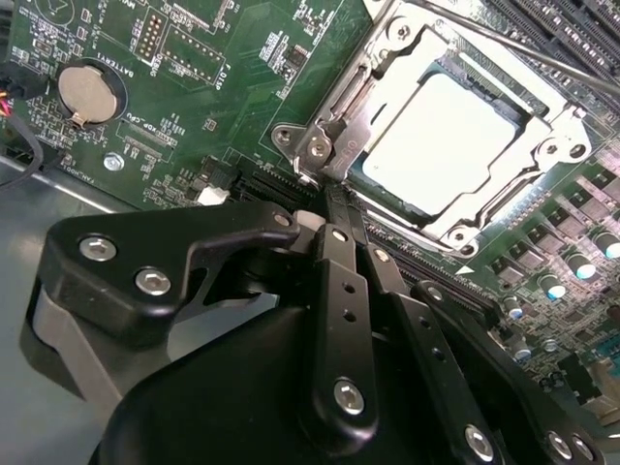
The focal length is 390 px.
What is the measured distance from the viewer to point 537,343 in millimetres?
203

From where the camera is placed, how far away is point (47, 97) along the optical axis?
0.459 ft

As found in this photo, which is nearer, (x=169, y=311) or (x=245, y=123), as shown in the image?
(x=169, y=311)

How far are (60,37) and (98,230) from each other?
0.310 feet

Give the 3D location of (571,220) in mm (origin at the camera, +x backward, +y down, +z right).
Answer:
(-151, -4, 104)

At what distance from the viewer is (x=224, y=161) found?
151 mm

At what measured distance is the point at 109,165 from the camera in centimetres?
15.2

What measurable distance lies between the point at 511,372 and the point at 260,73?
4.62 inches

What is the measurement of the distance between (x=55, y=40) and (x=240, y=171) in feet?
0.247

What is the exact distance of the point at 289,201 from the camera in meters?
0.158

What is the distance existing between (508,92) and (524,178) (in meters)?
0.035

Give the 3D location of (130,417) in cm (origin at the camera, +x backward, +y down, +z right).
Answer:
(-5.2, 2.5, -2.4)

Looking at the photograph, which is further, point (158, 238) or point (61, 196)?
point (61, 196)

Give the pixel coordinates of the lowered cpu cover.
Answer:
(388, 97)

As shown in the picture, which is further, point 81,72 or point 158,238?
point 81,72

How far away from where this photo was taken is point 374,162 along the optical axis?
140 mm

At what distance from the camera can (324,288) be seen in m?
0.088

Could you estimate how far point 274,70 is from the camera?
0.131 m
